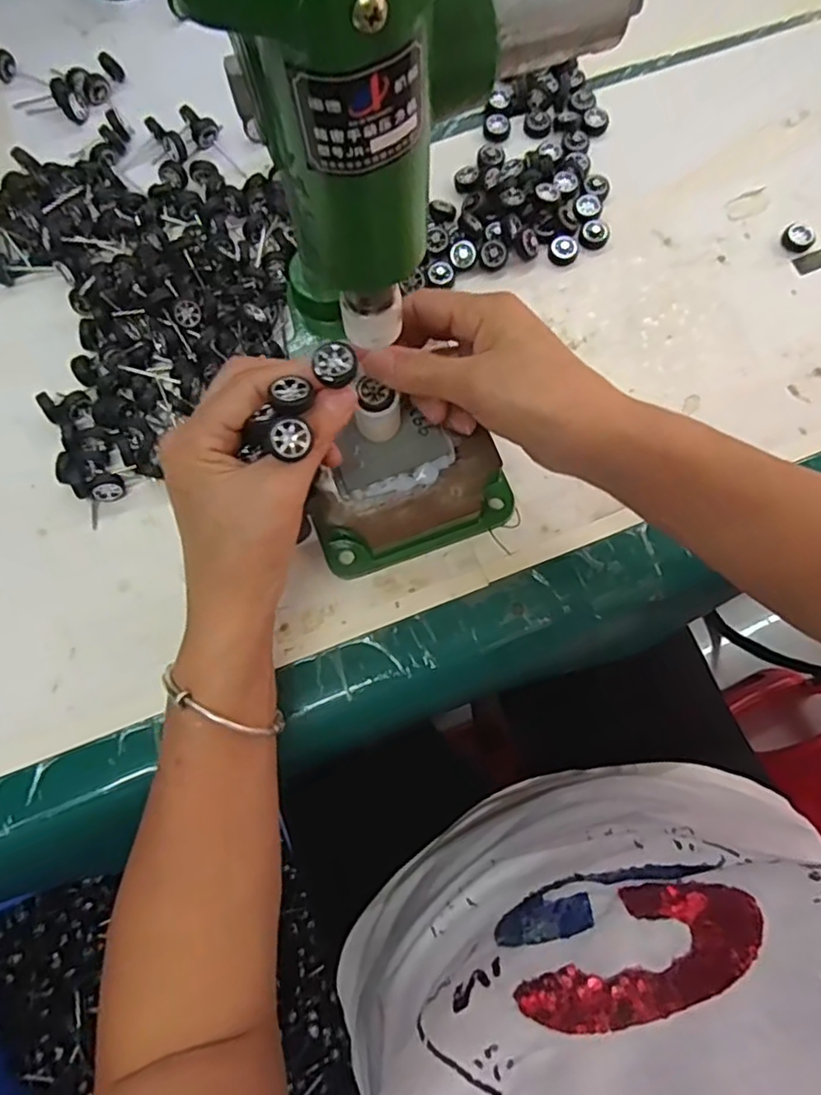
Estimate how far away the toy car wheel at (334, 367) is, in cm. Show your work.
Edge pixels: (311, 365), (358, 365)
Actual size ≈ 2.1 cm
Size in the image = 358 - 311 = 47 px
Focal length ≈ 640 px
Distance = focal length × actual size / size in the image = 640 × 2.1 / 47 = 28.6 cm
